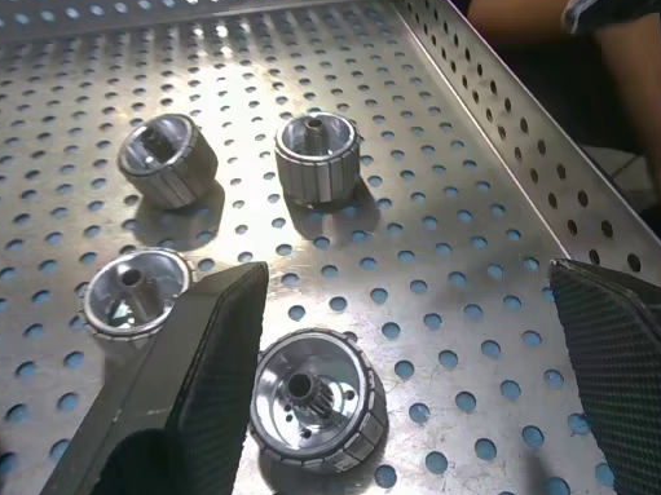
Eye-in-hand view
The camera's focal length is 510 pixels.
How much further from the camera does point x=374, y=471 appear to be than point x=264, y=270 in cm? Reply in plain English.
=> The range offset of point x=374, y=471 beyond point x=264, y=270 is 4.1 cm.
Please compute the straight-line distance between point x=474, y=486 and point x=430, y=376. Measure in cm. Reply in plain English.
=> Point x=474, y=486 and point x=430, y=376 sit about 3.5 cm from each other.
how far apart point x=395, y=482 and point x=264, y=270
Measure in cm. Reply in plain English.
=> distance from point x=395, y=482 to point x=264, y=270 is roughly 7.9 cm
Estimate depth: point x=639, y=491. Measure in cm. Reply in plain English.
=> Point x=639, y=491 lies at roughly 7.3 cm from the camera.
